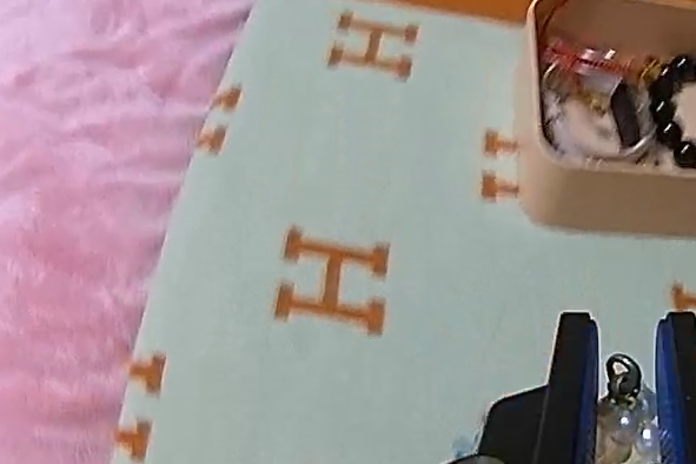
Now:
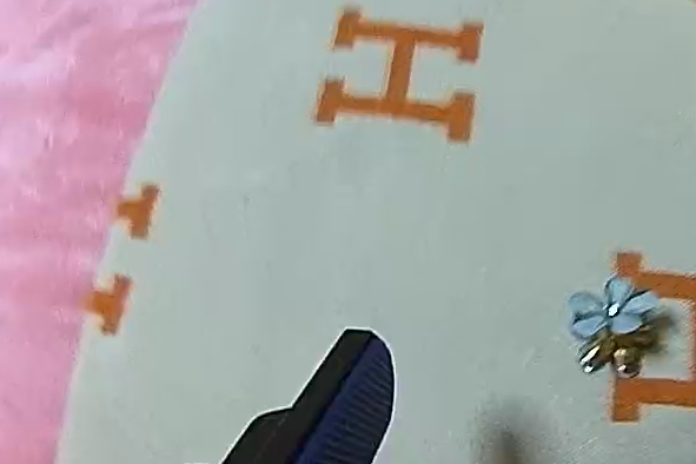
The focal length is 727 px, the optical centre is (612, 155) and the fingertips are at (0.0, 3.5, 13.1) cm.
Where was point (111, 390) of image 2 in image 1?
out of view
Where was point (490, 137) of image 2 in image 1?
[396, 333]
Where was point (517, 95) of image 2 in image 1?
[415, 302]
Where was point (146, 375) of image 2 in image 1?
out of view
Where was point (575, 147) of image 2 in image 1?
[454, 340]
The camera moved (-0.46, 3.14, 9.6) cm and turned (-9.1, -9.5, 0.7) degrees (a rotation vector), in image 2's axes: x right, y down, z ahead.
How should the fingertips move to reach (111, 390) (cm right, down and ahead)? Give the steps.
In image 1: out of view, so can't triangulate
Depth ≈ 14.5 cm
Right of the camera ≈ -12.7 cm
Down from the camera ≈ 6.0 cm
From the fingertips = (right, down, depth) - fingertips = (-12.7, 6.0, 14.5) - (0.0, 3.5, 13.1) = (-12.7, 2.5, 1.4) cm
Between the fingers? no
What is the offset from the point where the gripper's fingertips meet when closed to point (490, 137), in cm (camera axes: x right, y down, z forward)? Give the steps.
In image 1: (396, 333)
Lens distortion: too large to triangulate
Depth ≈ 19.9 cm
Right of the camera = (x - centre x) * depth / focal length = (490 - 612) * 19.9 / 727 = -3.3 cm
Down from the camera = (y - centre y) * depth / focal length = (137 - 155) * 19.9 / 727 = -0.5 cm
From the fingertips = (right, down, depth) - fingertips = (-3.3, -0.5, 19.9) - (0.0, 3.5, 13.1) = (-3.3, -4.0, 6.8) cm
Between the fingers? no
